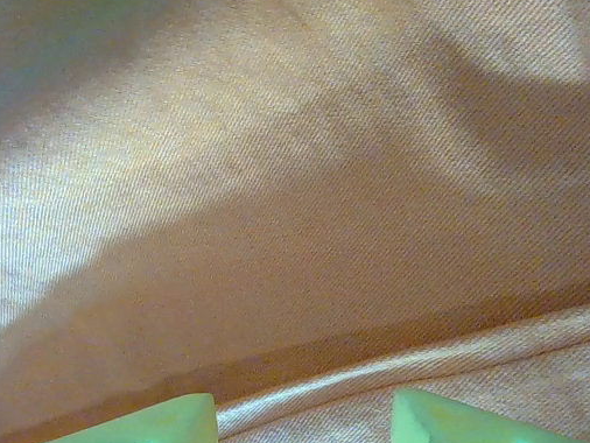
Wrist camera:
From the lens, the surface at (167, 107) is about 197 mm away.
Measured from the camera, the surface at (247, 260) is 188 mm away.
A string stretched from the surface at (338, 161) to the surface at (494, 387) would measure 93 mm.
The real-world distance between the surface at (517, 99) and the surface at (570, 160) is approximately 23 mm.
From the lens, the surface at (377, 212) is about 159 mm away.
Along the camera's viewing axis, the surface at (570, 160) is 130 mm out.
